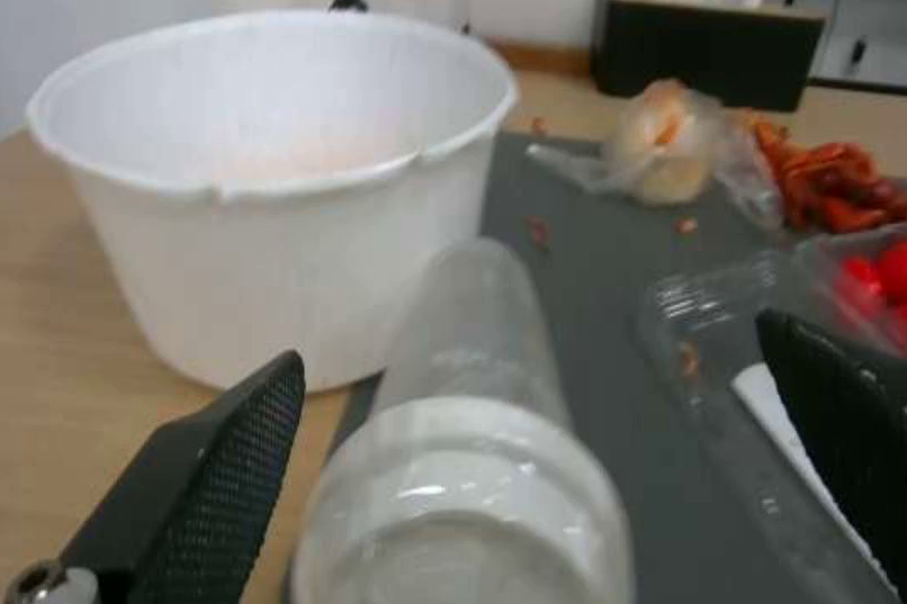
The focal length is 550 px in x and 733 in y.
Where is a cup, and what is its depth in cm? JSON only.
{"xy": [470, 477], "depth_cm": 11.9}
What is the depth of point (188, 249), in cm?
21.1
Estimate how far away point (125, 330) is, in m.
0.29
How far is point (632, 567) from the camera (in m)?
0.21
